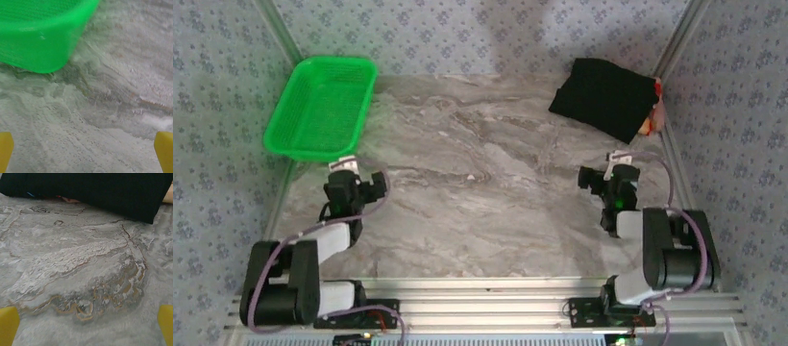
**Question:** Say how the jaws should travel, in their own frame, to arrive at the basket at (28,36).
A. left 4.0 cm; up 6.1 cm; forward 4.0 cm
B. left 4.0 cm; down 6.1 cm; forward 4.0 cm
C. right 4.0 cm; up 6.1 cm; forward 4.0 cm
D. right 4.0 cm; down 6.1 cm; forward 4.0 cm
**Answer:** A

